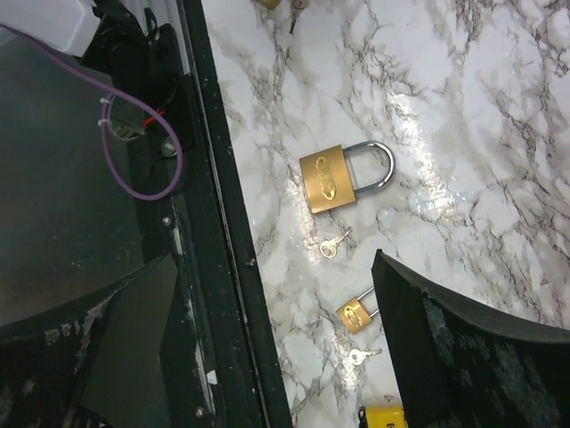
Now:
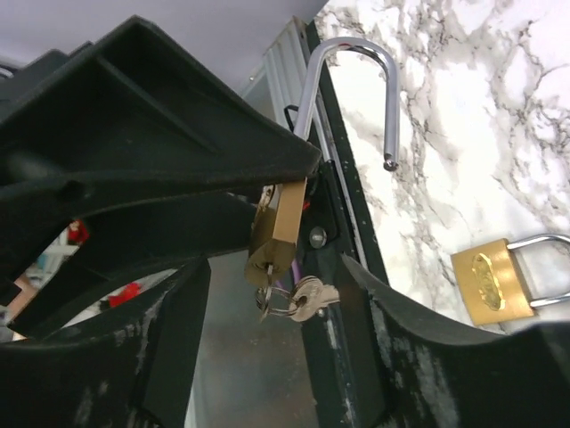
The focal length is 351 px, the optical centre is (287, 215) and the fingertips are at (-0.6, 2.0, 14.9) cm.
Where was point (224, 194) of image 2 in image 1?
out of view
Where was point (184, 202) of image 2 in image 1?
out of view
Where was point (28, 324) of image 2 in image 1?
out of view
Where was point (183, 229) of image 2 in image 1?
out of view
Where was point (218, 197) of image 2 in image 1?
out of view
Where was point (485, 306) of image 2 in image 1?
[322, 196]
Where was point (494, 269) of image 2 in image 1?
[331, 168]
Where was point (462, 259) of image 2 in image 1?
[308, 161]
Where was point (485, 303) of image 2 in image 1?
[323, 194]
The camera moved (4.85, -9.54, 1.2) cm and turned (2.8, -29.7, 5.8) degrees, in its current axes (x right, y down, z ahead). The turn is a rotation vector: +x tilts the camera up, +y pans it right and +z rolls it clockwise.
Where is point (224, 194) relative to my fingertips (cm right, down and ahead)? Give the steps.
Match in image 1: out of view, so can't triangulate
Estimated depth ~ 18.2 cm
Right of the camera = (x - centre x) * depth / focal length = (224 - 287) * 18.2 / 351 = -3.3 cm
Down from the camera = (y - centre y) * depth / focal length = (194 - 215) * 18.2 / 351 = -1.1 cm
Offset = (right, down, depth) - fingertips = (-3.3, -1.1, 18.2) - (-0.6, 2.0, 14.9) = (-2.7, -3.1, 3.3) cm
Would the fingertips close on that exact spot? no
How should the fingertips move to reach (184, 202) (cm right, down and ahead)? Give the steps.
Match in image 1: out of view, so can't triangulate
Estimated depth ~ 17.5 cm
Right of the camera = (x - centre x) * depth / focal length = (184 - 287) * 17.5 / 351 = -5.1 cm
Down from the camera = (y - centre y) * depth / focal length = (202 - 215) * 17.5 / 351 = -0.6 cm
Offset = (right, down, depth) - fingertips = (-5.1, -0.6, 17.5) - (-0.6, 2.0, 14.9) = (-4.5, -2.6, 2.6) cm
Would the fingertips close on that exact spot? no
